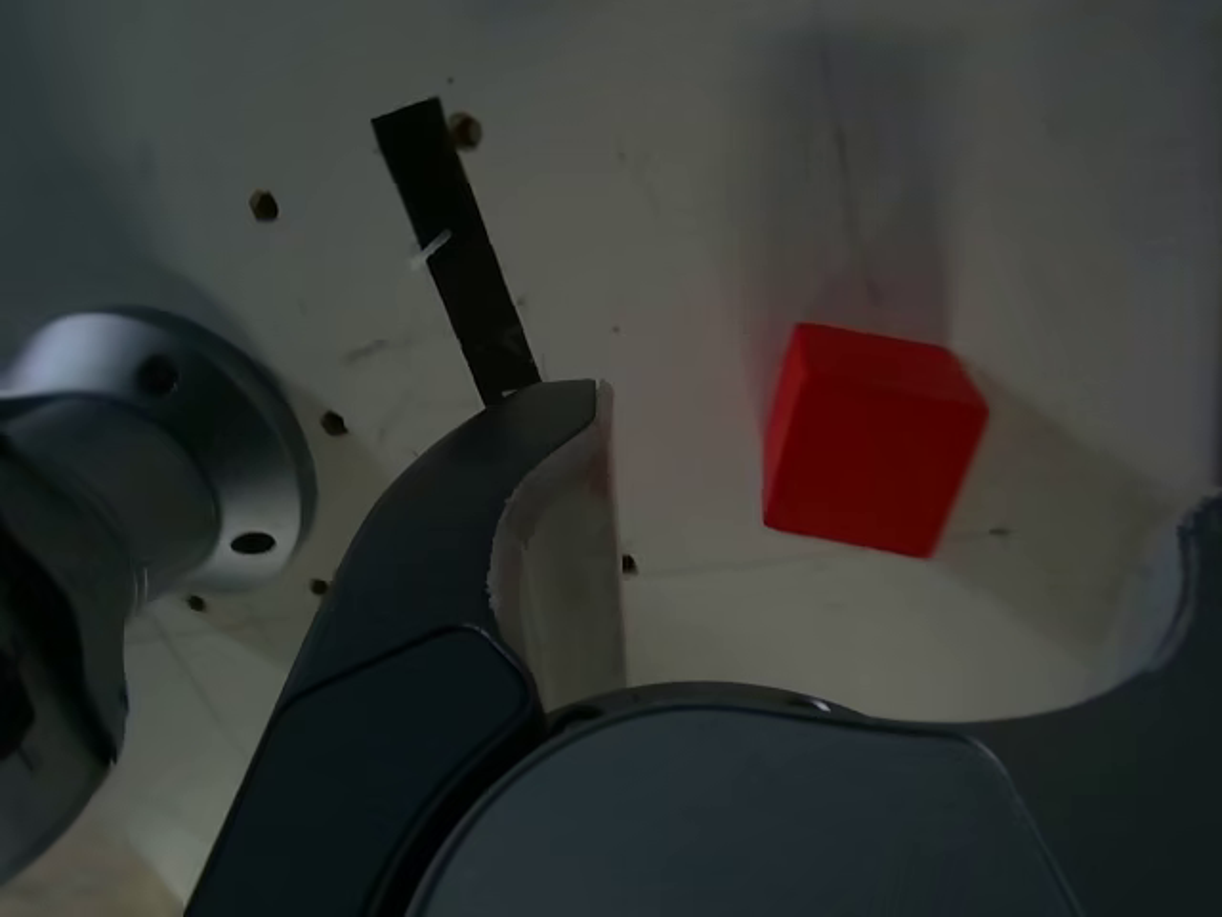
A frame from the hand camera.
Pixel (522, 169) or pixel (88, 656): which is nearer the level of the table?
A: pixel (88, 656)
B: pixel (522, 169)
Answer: B
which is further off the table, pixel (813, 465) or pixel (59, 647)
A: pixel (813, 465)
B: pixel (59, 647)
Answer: B
